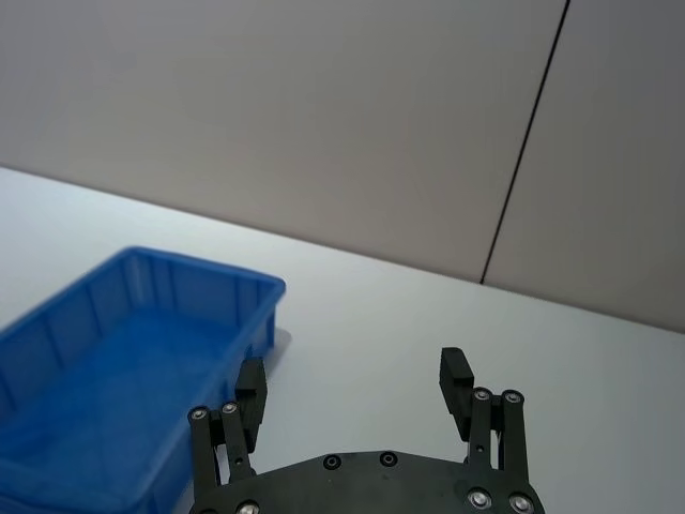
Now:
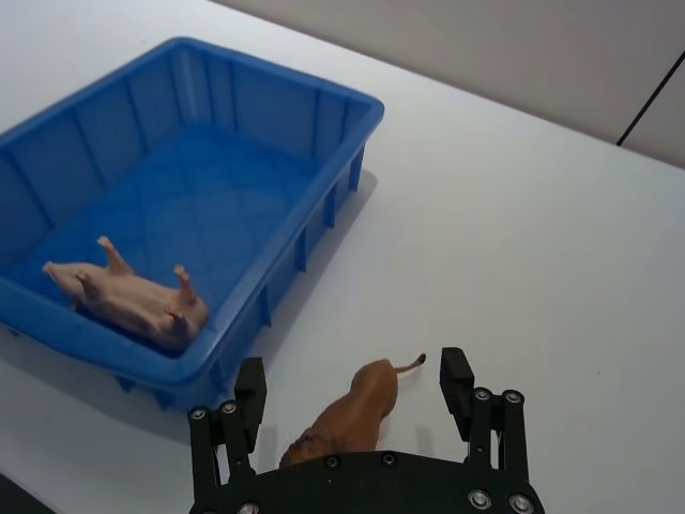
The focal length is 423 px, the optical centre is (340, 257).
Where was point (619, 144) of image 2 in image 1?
[481, 282]
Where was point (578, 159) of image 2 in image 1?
[451, 298]
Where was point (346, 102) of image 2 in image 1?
[257, 282]
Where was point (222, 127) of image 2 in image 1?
[164, 308]
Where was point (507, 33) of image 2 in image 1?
[382, 214]
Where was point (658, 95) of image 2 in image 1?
[495, 247]
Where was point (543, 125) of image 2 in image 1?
[423, 275]
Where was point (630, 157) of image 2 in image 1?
[491, 292]
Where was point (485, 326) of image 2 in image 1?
[378, 444]
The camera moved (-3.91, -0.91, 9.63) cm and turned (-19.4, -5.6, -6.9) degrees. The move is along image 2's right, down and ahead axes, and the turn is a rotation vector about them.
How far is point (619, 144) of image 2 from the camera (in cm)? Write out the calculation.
In image 1: (481, 282)
Lens distortion: small
Without the rotation = (481, 282) rotated by (19.4, 5.6, 6.9) degrees = (539, 155)
Parallax in x = 539 - 619 = -80 px
Pixels from centre = 539 - 340 = 199 px
Depth = (focal length * move right - pixels from centre * move ahead) / parallax = (423 * (-3.91) - 199 * 9.63) / (-80) = (-1653.93 - 1916.37) / (-80) = -3570.3 / (-80) = 44.6 cm
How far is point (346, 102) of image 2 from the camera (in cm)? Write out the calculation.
In image 1: (257, 282)
Lens distortion: small
Without the rotation = (257, 282) rotated by (19.4, 5.6, 6.9) degrees = (303, 128)
Parallax in x = 303 - 346 = -43 px
Pixels from centre = 303 - 340 = -37 px
Depth = (focal length * move right - pixels from centre * move ahead) / parallax = (423 * (-3.91) - (-37) * 9.63) / (-43) = (-1653.93 - (-356.31)) / (-43) = -1297.62 / (-43) = 30.2 cm
